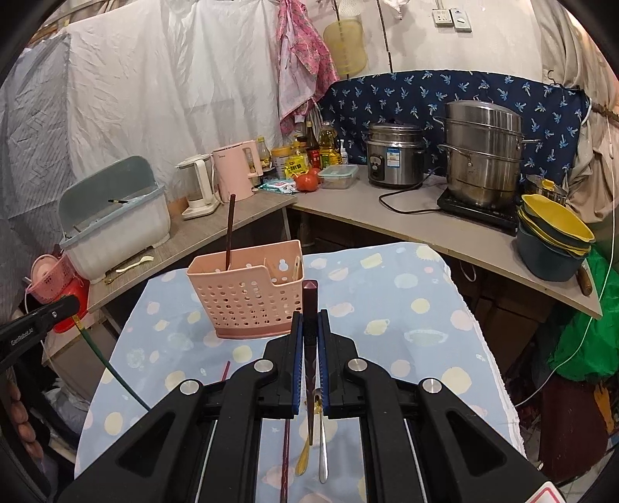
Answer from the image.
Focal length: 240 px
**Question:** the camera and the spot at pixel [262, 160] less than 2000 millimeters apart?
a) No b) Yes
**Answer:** b

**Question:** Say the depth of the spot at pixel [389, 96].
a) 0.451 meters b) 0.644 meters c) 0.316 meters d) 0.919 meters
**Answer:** d

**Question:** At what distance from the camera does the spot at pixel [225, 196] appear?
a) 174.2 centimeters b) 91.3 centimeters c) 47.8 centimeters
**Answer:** b

